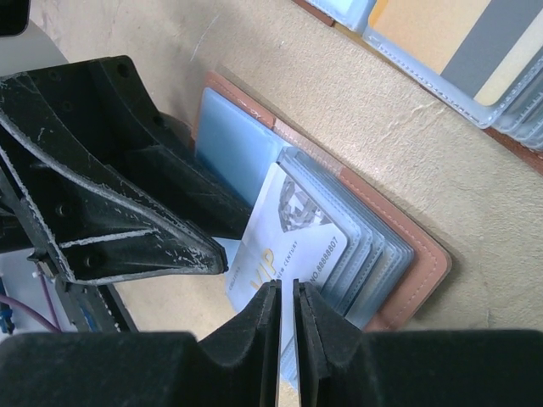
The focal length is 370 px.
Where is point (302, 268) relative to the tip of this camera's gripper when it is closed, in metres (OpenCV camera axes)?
(0.006, -0.001, 0.007)

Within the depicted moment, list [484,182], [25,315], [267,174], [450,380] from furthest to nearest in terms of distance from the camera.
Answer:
[25,315], [267,174], [484,182], [450,380]

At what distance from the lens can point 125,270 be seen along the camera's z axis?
0.184 m

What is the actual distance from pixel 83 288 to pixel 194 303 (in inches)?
9.48

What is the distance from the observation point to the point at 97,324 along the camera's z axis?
0.429 meters

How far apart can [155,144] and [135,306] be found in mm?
210

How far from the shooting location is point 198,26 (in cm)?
21.8

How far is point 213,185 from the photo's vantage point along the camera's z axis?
194mm

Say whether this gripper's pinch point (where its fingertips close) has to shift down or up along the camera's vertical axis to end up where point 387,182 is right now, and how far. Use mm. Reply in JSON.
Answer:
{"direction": "up", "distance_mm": 36}

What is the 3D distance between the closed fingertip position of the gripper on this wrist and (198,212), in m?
0.077

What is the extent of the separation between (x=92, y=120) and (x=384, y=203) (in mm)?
157

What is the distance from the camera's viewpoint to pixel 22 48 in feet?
0.618

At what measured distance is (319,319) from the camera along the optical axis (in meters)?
0.095

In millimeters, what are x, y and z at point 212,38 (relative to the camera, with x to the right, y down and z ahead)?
(-33, -93, 210)

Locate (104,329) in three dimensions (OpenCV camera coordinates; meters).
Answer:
(-0.183, 0.139, 0.414)

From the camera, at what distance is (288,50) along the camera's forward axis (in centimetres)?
17.1

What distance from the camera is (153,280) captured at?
0.313 meters

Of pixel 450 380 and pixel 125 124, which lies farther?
pixel 125 124

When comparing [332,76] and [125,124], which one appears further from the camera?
[125,124]

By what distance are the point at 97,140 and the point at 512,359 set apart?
212mm

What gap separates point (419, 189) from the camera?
134 mm

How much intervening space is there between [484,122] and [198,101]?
171 millimetres

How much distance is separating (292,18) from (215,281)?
0.163 metres

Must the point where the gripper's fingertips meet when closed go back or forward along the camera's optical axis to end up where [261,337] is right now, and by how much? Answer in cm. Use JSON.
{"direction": "back", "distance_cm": 6.2}

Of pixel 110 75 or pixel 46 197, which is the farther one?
pixel 110 75

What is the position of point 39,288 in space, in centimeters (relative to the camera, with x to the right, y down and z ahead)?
(-37.1, 13.7, 60.7)

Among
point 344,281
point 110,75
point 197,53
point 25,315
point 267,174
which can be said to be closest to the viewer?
point 344,281
